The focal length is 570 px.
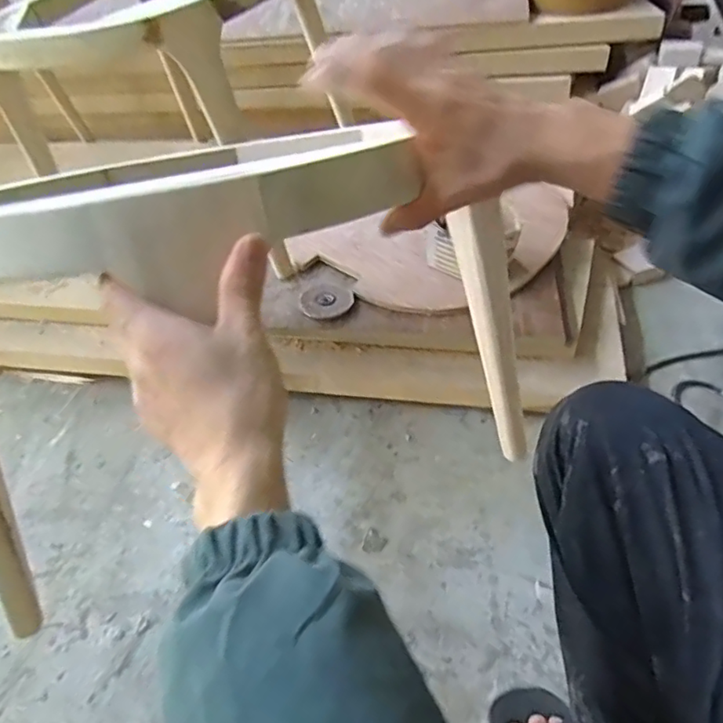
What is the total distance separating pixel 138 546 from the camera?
0.87 meters

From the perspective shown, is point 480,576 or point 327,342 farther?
point 327,342

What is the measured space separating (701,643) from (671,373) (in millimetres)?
793

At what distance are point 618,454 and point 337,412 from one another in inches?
26.69

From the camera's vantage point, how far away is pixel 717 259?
0.34 meters

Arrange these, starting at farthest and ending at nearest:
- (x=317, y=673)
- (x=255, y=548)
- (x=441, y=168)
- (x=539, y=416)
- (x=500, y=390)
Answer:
(x=539, y=416) > (x=500, y=390) > (x=441, y=168) > (x=255, y=548) > (x=317, y=673)

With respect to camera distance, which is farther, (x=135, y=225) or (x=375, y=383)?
(x=375, y=383)

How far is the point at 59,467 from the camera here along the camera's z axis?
97.7 centimetres

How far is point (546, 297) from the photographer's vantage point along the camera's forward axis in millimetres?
1016

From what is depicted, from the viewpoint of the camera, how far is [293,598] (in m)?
0.22

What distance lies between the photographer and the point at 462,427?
38.24 inches

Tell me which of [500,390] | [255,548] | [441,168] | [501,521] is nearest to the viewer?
[255,548]

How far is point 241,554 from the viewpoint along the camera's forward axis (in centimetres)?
24.7

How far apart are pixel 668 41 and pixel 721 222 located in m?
1.30

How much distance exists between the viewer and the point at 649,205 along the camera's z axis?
1.182 ft

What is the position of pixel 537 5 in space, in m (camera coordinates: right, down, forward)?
(0.423, -0.854, 1.377)

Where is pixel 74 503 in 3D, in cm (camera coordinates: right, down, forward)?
(-46.3, 23.0, 92.6)

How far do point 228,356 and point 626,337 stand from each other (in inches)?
37.57

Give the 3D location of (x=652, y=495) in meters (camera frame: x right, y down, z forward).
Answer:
(0.188, 0.086, 0.370)

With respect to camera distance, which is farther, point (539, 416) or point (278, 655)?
point (539, 416)

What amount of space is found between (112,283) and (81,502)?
0.73m

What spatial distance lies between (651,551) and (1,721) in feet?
2.51

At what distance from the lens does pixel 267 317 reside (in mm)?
1022
